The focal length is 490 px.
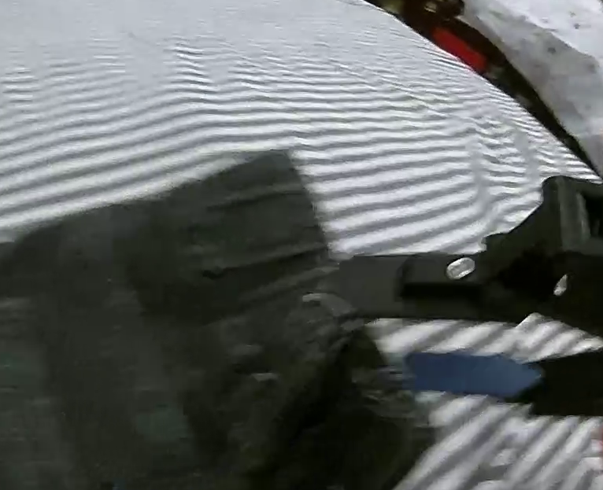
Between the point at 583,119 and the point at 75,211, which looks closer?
the point at 75,211

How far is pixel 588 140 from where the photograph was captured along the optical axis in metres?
1.387

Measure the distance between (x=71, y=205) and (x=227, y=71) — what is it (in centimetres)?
26.3

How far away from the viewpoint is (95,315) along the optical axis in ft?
0.681

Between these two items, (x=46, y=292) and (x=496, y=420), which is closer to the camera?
(x=46, y=292)

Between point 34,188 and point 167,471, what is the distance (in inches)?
7.95

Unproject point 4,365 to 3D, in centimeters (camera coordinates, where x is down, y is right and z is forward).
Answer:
(4.6, -12.5, 17.2)

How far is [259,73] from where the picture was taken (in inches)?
19.39

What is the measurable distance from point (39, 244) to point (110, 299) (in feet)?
0.170

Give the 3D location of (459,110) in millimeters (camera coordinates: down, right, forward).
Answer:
(-195, 222, 636)

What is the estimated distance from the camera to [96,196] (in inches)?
11.16

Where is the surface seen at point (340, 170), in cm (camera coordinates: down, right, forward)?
(-6.2, 3.3, 39.4)

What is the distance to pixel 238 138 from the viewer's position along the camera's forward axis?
0.380 m

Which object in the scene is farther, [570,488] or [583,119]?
[583,119]

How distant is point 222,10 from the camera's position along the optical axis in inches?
25.09

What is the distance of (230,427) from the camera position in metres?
0.189

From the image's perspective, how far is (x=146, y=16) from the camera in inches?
21.55

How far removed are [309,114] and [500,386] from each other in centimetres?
30.6

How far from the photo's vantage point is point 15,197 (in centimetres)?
26.2

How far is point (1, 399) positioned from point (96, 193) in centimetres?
15.7

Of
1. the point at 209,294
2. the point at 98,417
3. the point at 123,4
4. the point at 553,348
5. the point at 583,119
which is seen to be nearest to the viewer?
the point at 98,417

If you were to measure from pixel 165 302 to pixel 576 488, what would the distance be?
29.2 centimetres

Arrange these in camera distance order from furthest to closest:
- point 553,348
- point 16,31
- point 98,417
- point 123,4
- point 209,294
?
point 123,4, point 16,31, point 553,348, point 209,294, point 98,417
